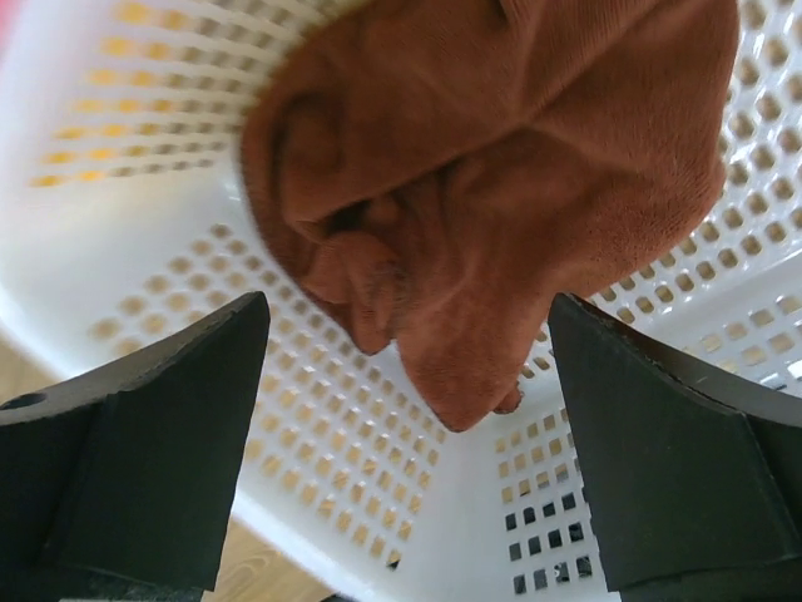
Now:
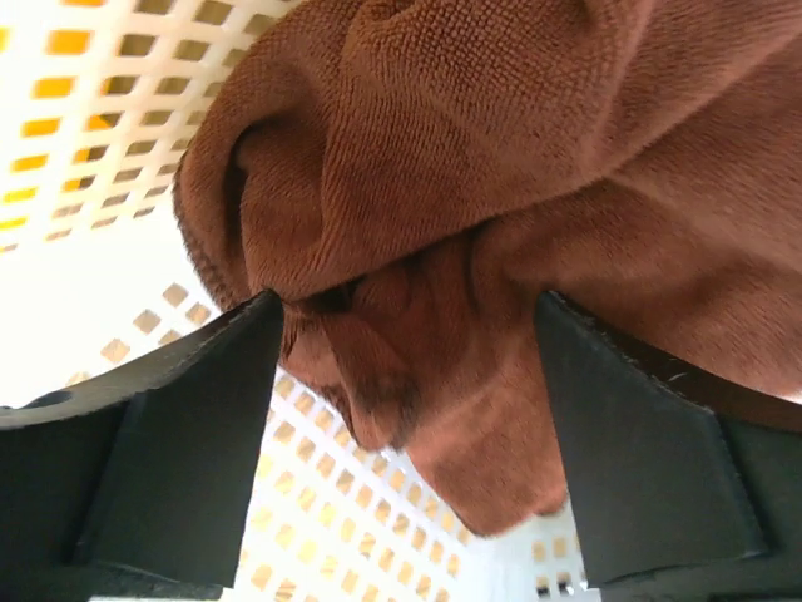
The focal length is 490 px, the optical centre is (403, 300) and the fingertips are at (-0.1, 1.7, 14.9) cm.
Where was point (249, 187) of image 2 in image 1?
[291, 141]
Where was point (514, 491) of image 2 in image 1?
[479, 387]
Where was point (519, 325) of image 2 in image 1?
[477, 242]
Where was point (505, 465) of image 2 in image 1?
[471, 365]
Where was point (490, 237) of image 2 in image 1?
[455, 174]
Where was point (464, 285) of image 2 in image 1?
[439, 210]
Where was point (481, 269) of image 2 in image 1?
[450, 197]
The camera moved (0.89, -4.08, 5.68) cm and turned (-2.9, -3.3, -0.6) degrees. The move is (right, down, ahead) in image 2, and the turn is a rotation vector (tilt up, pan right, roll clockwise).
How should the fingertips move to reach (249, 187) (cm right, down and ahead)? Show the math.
Match in image 1: (291, 141)
Lens distortion: small
With the camera's turn undone = (291, 141) rotated by (2.9, 3.3, 0.6) degrees = (320, 114)
Shift in y = 114 - 187 = -73 px
Pixels from centre = 114 - 300 = -186 px
Depth = (focal length * move down - pixels from centre * move ahead) / shift = (490 * (-4.08) - (-186) * 5.68) / (-73) = (-1999.2 - (-1056.48)) / (-73) = -942.72 / (-73) = 12.9 cm
Right of the camera = (x - centre x) * depth / focal length = (249 - 403) * 12.9 / 490 = -4.1 cm
Down from the camera = (y - centre y) * depth / focal length = (187 - 300) * 12.9 / 490 = -3.0 cm
Offset = (right, down, depth) - fingertips = (-4.1, -3.0, 12.9) - (-0.1, 1.7, 14.9) = (-4.0, -4.7, -2.0) cm
Between the fingers? no
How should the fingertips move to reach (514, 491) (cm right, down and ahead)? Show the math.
Match in image 1: (479, 387)
Lens distortion: small
With the camera's turn undone = (479, 387) rotated by (2.9, 3.3, 0.6) degrees = (507, 363)
Shift in y = 363 - 491 = -128 px
Pixels from centre = 363 - 300 = 63 px
Depth = (focal length * move down - pixels from centre * move ahead) / shift = (490 * (-4.08) - 63 * 5.68) / (-128) = (-1999.2 - 357.84) / (-128) = -2357.04 / (-128) = 18.4 cm
Right of the camera = (x - centre x) * depth / focal length = (514 - 403) * 18.4 / 490 = 4.2 cm
Down from the camera = (y - centre y) * depth / focal length = (491 - 300) * 18.4 / 490 = 7.2 cm
Offset = (right, down, depth) - fingertips = (4.2, 7.2, 18.4) - (-0.1, 1.7, 14.9) = (4.3, 5.5, 3.5) cm
Between the fingers? no
